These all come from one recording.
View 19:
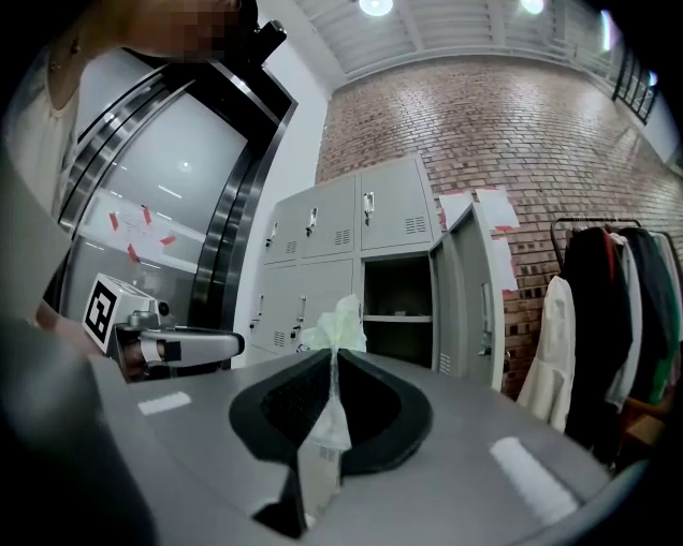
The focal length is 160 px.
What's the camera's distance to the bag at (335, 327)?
Maybe 11.8 cm.
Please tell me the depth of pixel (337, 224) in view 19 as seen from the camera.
Approximately 69.7 cm.
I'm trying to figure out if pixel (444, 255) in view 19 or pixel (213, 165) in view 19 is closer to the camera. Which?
Should be pixel (444, 255) in view 19.
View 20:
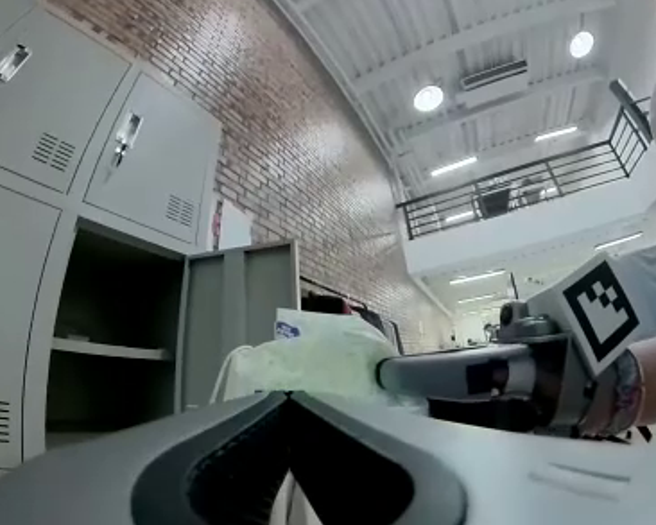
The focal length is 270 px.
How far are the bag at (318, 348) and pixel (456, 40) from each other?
It comes to 542.2 cm.
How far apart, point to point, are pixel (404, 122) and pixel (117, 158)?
~576.7 cm
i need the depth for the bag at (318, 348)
18.8 cm or so.
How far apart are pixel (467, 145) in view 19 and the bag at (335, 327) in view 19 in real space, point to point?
About 162.2 cm.
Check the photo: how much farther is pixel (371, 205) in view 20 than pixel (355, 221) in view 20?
Depth difference is 87.9 cm.
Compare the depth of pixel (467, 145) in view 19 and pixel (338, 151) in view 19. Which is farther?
Pixel (338, 151) in view 19 is further away.
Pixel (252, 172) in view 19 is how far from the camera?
Pixel (252, 172) in view 19 sits about 92.0 cm away.
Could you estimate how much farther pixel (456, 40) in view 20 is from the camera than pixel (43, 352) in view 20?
Just about 329.4 cm.
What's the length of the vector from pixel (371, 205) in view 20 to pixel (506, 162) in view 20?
Around 357.5 cm.
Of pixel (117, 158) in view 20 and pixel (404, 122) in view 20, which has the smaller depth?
Looks like pixel (117, 158) in view 20.
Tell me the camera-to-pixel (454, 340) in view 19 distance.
Maybe 31.5 cm.
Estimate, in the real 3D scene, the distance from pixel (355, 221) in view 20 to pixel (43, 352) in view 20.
About 296.2 cm apart.
